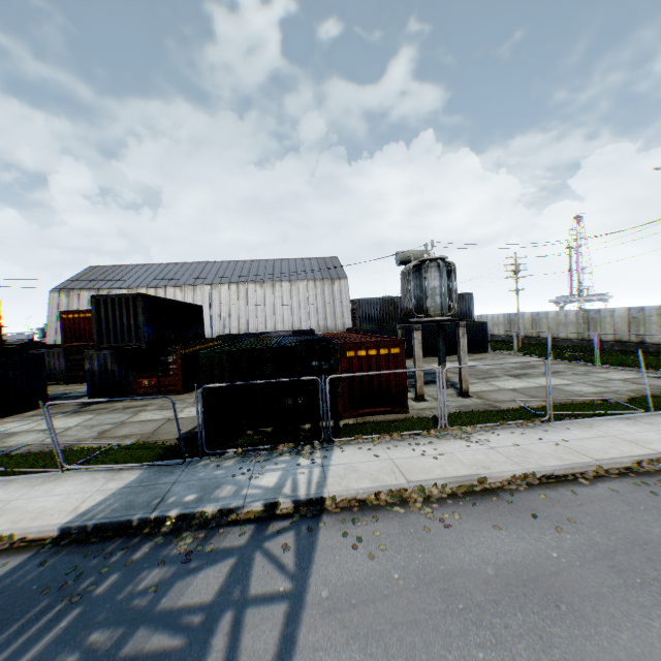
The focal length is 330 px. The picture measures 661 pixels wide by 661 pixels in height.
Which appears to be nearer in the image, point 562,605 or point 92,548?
point 562,605

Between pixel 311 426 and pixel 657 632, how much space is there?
9.59 m

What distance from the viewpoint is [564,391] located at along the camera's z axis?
15.1 meters

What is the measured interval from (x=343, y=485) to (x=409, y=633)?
3.56 metres

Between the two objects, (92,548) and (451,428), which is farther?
(451,428)

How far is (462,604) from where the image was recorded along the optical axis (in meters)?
4.59

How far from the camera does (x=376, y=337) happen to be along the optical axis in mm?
17031

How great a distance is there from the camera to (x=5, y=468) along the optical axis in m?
9.95

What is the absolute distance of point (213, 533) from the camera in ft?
21.4

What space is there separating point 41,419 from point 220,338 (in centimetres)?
1598

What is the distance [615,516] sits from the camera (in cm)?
630

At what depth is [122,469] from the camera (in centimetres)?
940

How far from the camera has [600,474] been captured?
7914mm

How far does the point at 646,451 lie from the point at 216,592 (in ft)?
34.5

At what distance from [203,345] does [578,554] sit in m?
24.2

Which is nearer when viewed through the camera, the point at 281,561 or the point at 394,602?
the point at 394,602

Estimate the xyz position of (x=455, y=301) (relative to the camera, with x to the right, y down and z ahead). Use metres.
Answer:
(5.94, -1.39, 15.65)

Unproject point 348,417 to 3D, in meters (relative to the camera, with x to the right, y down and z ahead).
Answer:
(0.70, 3.40, 12.88)

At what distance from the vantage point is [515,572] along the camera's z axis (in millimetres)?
5102

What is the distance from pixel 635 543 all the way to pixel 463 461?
349cm

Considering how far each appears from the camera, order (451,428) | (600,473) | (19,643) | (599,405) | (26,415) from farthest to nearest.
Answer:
(26,415)
(599,405)
(451,428)
(600,473)
(19,643)

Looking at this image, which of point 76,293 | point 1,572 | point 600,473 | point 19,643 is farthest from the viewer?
point 76,293

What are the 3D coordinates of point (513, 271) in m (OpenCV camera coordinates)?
(18.50, -5.99, 33.34)
